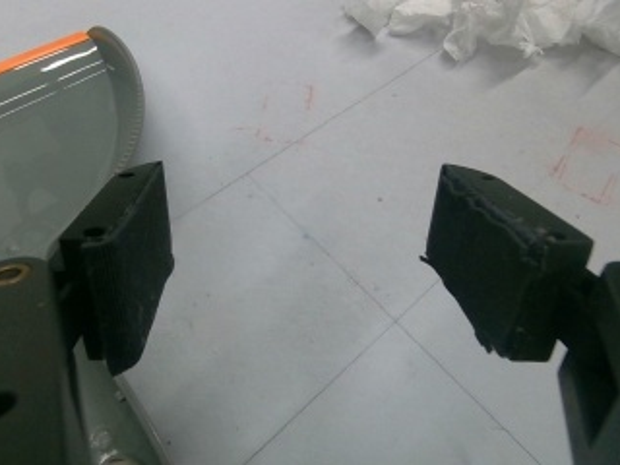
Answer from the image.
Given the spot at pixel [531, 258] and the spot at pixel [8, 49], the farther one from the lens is the spot at pixel [8, 49].
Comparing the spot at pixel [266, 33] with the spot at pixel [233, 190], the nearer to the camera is the spot at pixel [233, 190].
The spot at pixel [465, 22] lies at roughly 268 mm from the camera.
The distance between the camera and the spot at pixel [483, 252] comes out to 92 mm.
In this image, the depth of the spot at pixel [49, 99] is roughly 205 mm.
